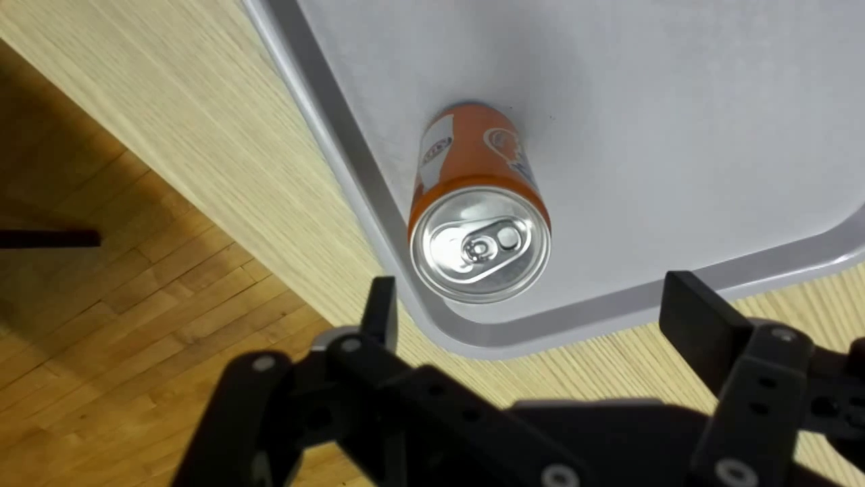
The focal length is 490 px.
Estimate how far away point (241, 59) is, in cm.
25.7
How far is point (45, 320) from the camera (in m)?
1.30
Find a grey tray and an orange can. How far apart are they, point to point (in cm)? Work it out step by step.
Grey tray: pixel (676, 155), depth ≈ 27.7 cm
Orange can: pixel (479, 203), depth ≈ 18.1 cm
Offset in the image plane ≈ 12.3 cm
Depth offset = 27.7 − 18.1 = 9.6 cm
Total distance = √(offset in the image plane² + depth offset²) = √(12.3² + 9.6²) = 15.6 cm
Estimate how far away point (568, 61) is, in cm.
25.2
